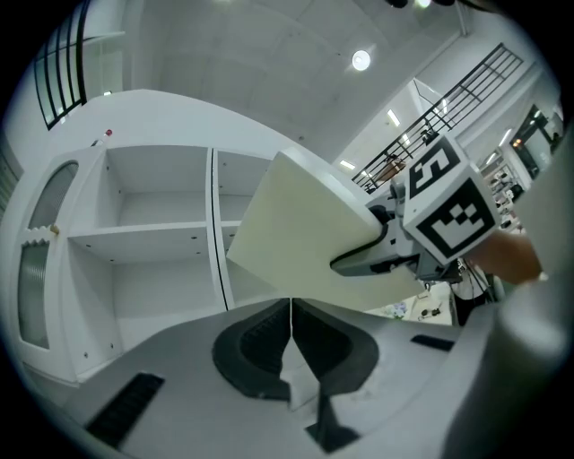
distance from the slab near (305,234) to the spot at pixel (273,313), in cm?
11
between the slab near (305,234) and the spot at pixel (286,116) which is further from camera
spot at pixel (286,116)
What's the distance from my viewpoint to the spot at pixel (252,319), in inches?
3
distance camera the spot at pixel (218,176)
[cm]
50
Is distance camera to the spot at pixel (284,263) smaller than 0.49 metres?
yes
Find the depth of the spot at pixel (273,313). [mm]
81
